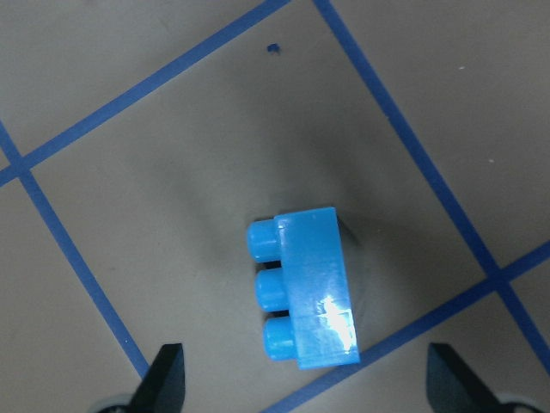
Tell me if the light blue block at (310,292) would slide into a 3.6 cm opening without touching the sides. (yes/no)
no
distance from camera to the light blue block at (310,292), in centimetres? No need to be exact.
23 cm
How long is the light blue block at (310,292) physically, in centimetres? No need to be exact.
9 cm
